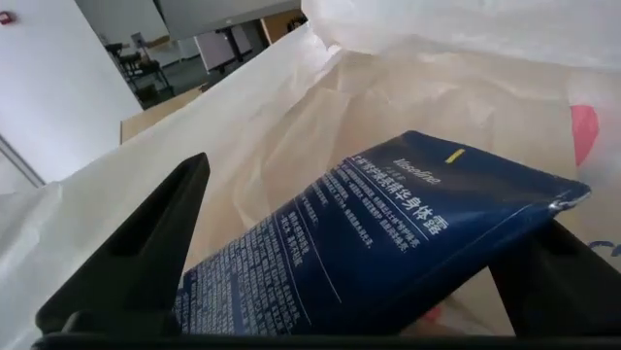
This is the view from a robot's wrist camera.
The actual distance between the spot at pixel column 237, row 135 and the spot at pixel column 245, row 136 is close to 5 millimetres.
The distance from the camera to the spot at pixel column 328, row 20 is 166 millimetres.
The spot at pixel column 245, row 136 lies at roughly 191 millimetres from the camera.
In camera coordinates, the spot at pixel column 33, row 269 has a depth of 157 millimetres.
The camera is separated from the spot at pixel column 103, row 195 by 172 millimetres.
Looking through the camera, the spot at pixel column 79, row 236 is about 167 millimetres away.
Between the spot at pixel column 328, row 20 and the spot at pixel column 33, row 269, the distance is 195 millimetres.
